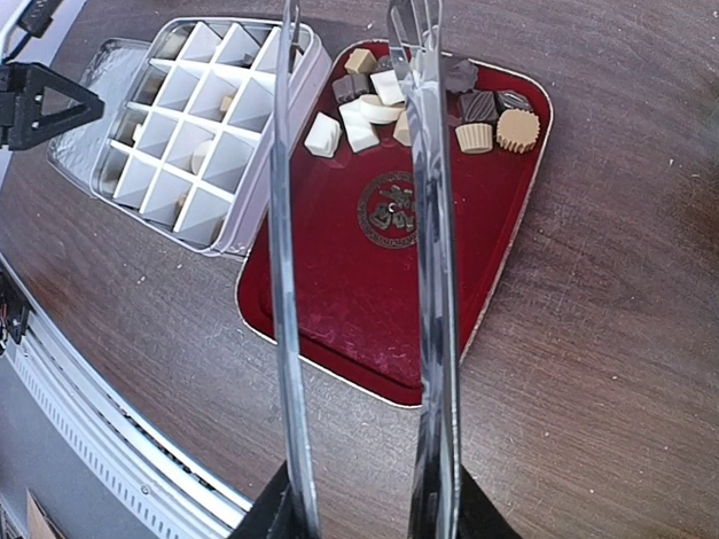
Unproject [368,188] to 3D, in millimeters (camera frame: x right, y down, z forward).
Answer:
(6, -58, 274)

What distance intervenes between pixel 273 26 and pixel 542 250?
26.0cm

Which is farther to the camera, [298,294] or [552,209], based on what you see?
[298,294]

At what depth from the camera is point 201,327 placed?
1.017 ft

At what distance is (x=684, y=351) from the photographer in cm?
20.2

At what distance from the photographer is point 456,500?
6.7 cm

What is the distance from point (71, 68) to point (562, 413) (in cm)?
74.1

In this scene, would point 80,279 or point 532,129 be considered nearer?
point 532,129

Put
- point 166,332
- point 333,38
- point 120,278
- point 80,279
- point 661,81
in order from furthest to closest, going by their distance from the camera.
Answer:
point 80,279 > point 120,278 > point 166,332 > point 333,38 > point 661,81

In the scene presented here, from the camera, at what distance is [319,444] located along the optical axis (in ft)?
0.894

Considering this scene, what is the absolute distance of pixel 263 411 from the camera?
0.288 meters

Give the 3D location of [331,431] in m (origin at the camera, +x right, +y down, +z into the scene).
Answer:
(-0.021, 0.120, 0.270)

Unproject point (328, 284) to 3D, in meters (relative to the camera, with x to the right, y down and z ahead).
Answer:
(-0.022, 0.011, 0.277)

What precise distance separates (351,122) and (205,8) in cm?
27.0

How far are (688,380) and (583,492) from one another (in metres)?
0.110

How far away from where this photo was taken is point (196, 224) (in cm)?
27.6

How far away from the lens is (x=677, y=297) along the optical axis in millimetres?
207

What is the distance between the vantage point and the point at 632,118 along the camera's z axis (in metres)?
0.223

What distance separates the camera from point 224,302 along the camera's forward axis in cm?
30.5

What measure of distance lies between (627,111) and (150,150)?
38.8 cm

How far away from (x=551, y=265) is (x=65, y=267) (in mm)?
503

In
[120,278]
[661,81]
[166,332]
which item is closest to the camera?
[661,81]

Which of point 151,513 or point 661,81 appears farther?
point 151,513
